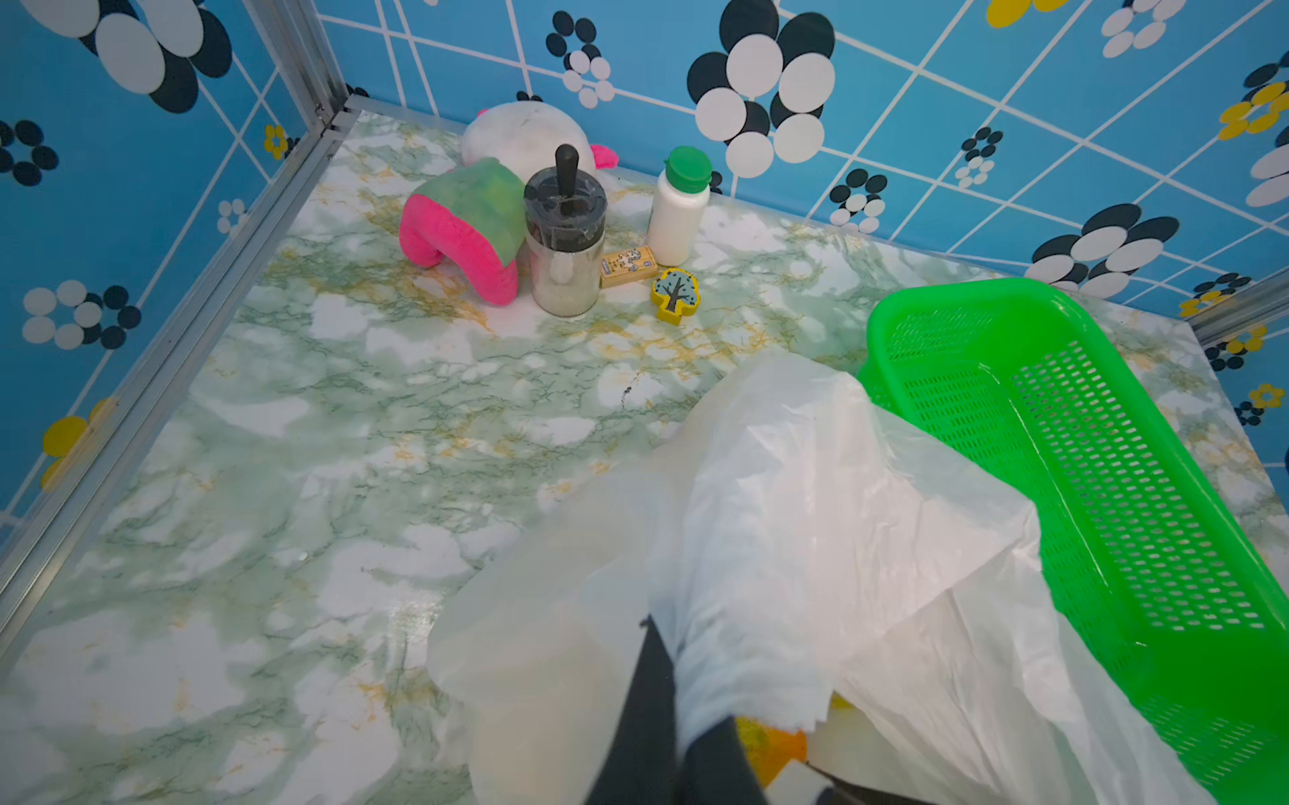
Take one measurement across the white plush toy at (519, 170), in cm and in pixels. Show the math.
Real size ≈ 17.2 cm
Edges: (452, 259), (564, 113)
Size in pixels = √((564 - 452)² + (259 - 113)²) = 184 px
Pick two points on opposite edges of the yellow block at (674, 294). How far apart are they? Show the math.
Real size ≈ 5.1 cm
Edges: (660, 273), (690, 316)
Size in pixels = √((690 - 660)² + (316 - 273)²) = 52 px
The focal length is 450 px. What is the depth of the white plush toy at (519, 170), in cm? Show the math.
Depth = focal length · real size / size in pixels = 450 · 17.2 / 184 = 42.1 cm
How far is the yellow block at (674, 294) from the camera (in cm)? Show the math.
Depth = focal length · real size / size in pixels = 450 · 5.1 / 52 = 44.1 cm
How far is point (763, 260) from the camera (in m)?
0.517
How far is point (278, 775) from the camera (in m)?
0.257
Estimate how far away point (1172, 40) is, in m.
0.406
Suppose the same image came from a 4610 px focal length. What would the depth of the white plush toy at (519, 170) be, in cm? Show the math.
Depth = focal length · real size / size in pixels = 4610 · 17.2 / 184 = 430.9 cm
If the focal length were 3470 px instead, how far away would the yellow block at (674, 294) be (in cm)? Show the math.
Depth = focal length · real size / size in pixels = 3470 · 5.1 / 52 = 340.3 cm
